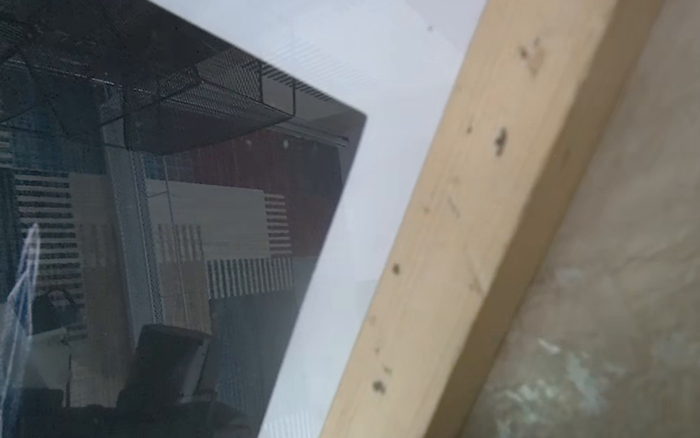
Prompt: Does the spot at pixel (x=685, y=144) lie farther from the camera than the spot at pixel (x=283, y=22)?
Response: No

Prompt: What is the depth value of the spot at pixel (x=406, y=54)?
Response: It's roughly 3.5 in from the lens.

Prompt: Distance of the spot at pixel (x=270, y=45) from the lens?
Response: 4.4 in from the camera.

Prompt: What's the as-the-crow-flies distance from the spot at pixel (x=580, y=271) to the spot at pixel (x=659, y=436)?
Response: Roughly 1.1 in in a straight line.

